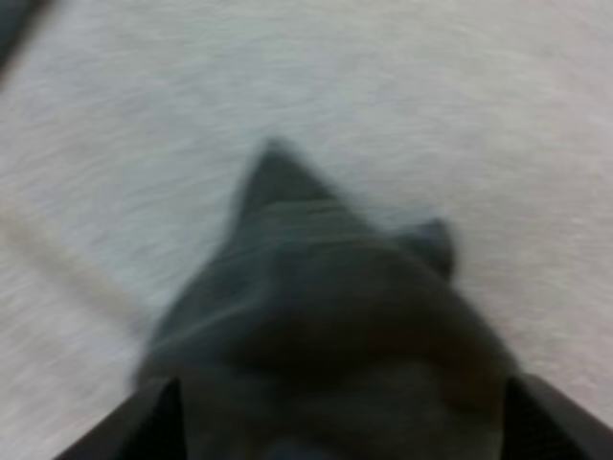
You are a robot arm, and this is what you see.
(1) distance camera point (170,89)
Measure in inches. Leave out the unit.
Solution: 13.4
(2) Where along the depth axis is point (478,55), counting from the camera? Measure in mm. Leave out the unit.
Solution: 345
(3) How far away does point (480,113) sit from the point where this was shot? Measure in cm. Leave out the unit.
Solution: 33.9
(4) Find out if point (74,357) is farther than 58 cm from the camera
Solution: nope
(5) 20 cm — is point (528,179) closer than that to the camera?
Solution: nope
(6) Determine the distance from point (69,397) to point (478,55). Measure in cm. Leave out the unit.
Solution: 30.0
